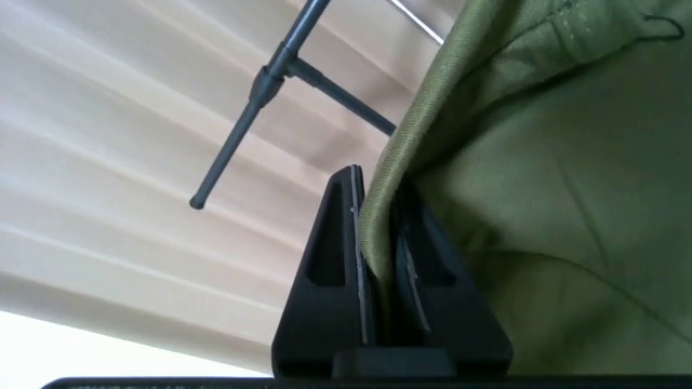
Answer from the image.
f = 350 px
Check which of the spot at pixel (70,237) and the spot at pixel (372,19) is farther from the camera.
The spot at pixel (70,237)
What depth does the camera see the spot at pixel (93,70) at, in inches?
Approx. 26.9 in
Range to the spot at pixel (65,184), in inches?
Approx. 33.4 in
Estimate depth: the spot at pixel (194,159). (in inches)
Approx. 33.2 in
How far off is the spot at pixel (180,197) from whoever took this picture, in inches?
Approx. 35.8 in
